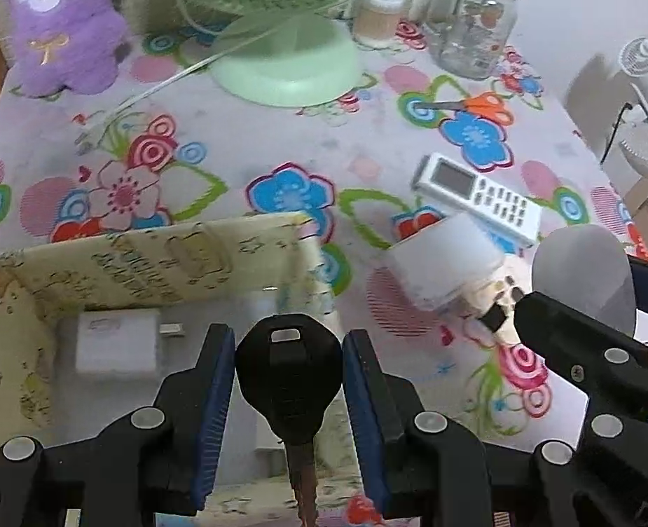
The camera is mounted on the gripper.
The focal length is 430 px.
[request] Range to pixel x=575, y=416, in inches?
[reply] ~11.8in
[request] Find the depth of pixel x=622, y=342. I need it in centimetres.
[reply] ~9.3cm
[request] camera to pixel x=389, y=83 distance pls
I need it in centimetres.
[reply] ~45.0cm
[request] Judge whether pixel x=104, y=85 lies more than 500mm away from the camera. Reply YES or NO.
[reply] NO
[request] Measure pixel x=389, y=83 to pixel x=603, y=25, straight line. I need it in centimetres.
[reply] ~55.0cm
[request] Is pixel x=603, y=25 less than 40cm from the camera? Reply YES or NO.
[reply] NO
